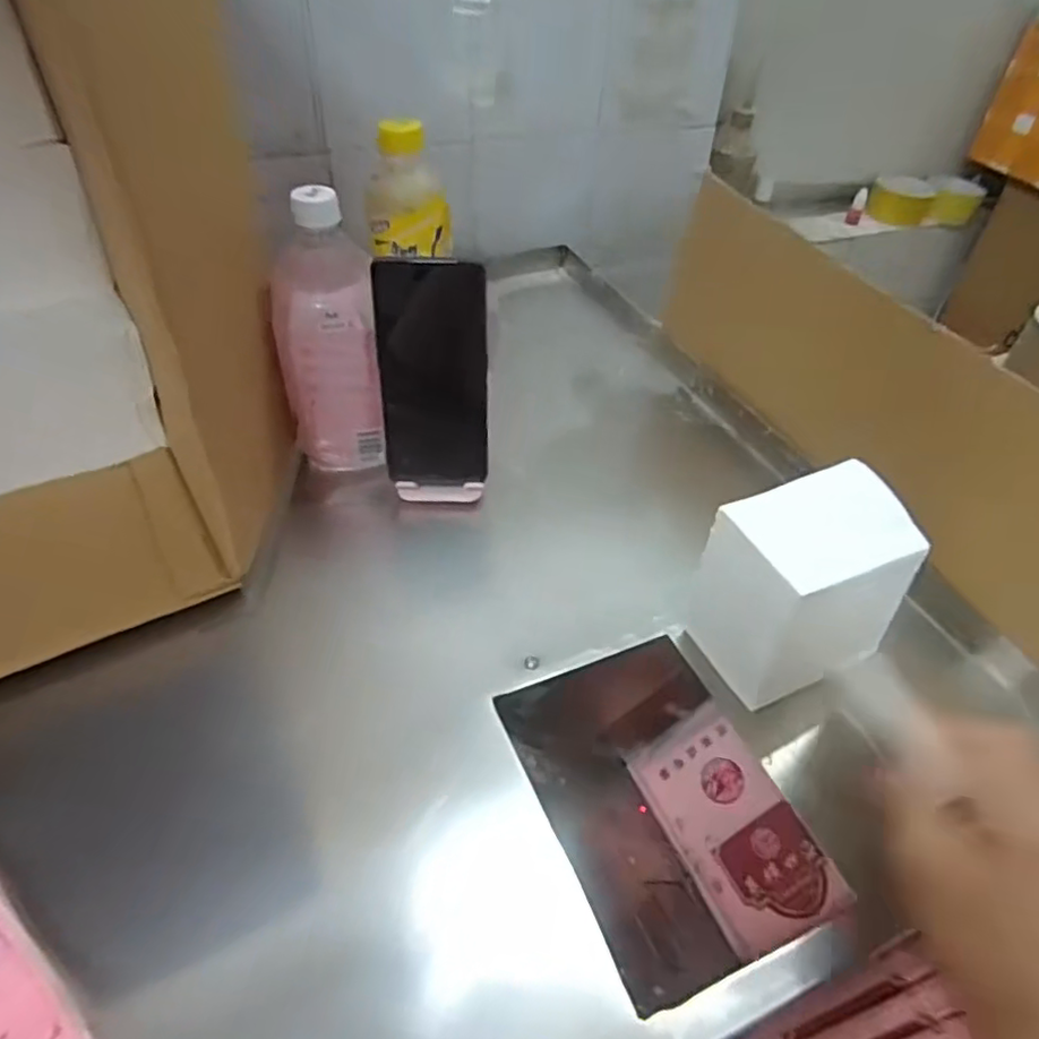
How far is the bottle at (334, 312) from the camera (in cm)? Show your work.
Edges: (312, 185), (336, 473)
True size across the line of sight ≈ 21.4 cm
Size in the image = √((336 - 312)² + (473 - 185)²) = 289 px
Focal length ≈ 680 px
Depth = focal length · true size / size in the image = 680 · 21.4 / 289 = 50.4 cm
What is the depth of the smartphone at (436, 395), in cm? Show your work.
Edges: (429, 259), (433, 502)
True size across the line of sight ≈ 17.3 cm
Size in the image = √((433 - 429)² + (502 - 259)²) = 243 px
Depth = focal length · true size / size in the image = 680 · 17.3 / 243 = 48.4 cm
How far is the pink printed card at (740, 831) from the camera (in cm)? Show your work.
Edges: (670, 728), (802, 934)
True size across the line of sight ≈ 17.7 cm
Size in the image = √((802 - 670)² + (934 - 728)²) = 245 px
Depth = focal length · true size / size in the image = 680 · 17.7 / 245 = 49.1 cm
